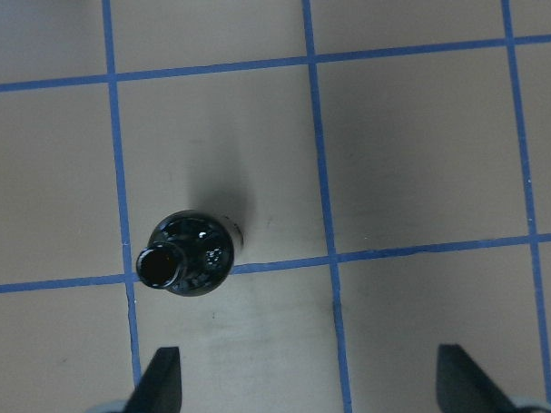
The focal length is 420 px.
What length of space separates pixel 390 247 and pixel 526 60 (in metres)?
0.28

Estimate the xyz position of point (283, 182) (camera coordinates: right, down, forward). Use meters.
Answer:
(0.010, -0.028, 0.499)

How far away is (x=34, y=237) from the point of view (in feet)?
1.62

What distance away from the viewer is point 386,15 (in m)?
0.50

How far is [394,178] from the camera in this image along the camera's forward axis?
1.642 feet

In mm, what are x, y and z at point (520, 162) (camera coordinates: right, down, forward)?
(294, -52, 503)

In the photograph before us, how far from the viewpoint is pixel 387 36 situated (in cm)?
50.3

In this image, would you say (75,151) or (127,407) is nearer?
(127,407)

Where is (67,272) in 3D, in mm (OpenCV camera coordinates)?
(-245, 78, 495)

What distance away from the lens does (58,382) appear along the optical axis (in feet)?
1.62

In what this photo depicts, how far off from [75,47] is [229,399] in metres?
0.46

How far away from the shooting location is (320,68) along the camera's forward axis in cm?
50.1

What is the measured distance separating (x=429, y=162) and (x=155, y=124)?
33.0 centimetres

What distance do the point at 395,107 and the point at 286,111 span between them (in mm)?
130

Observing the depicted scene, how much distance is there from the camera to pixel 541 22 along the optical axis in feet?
1.66

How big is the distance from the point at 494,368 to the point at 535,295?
99 millimetres

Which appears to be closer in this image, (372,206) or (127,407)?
(127,407)

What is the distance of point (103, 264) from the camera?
49.6 cm

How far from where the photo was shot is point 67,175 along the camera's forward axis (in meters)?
0.50

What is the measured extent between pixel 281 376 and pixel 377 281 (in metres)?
0.16
